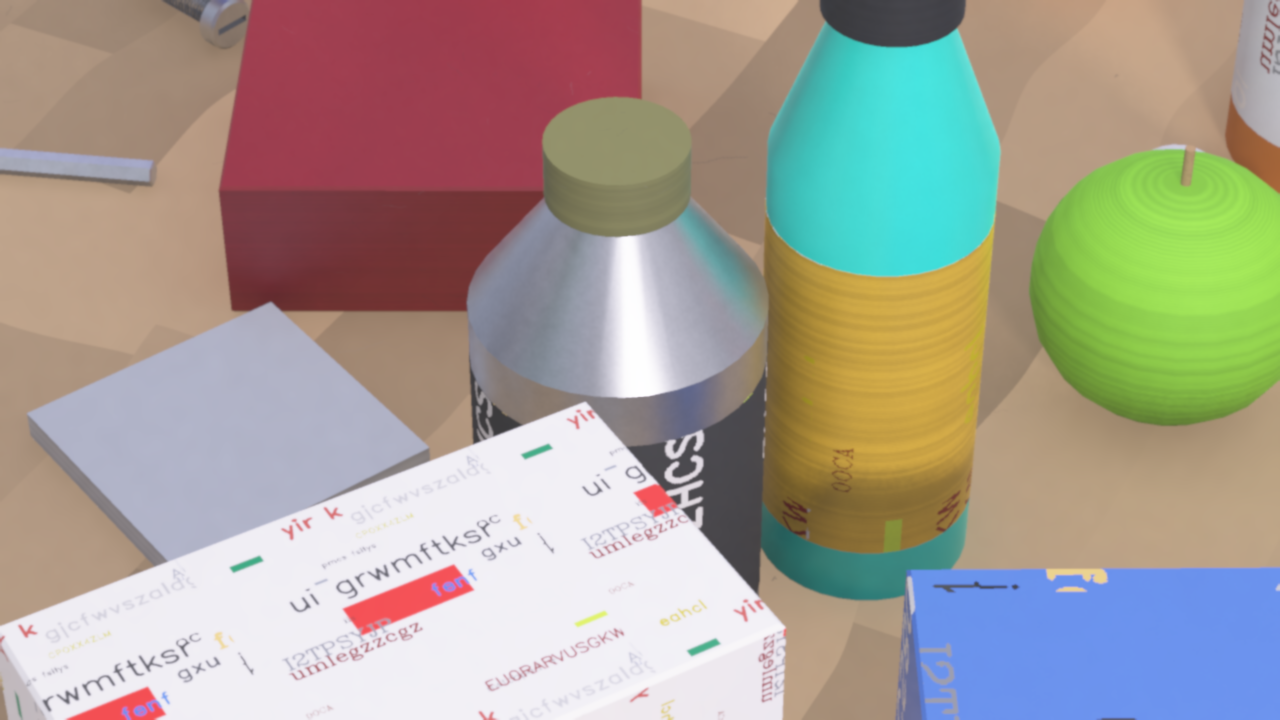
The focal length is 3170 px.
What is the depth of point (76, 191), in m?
0.85
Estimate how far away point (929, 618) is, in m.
0.64
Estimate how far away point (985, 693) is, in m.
0.62
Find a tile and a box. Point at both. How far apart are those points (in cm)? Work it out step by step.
Tile: at (223, 436), depth ≈ 76.0 cm
Box: at (400, 140), depth ≈ 79.7 cm
Difference in the image plane ≈ 8.3 cm
Depth difference = 79.7 - 76.0 = 3.7 cm
Straight-line distance = sqrt(difference in the image plane^2 + depth difference^2) = sqrt(8.3^2 + 3.7^2) = 9.1 cm
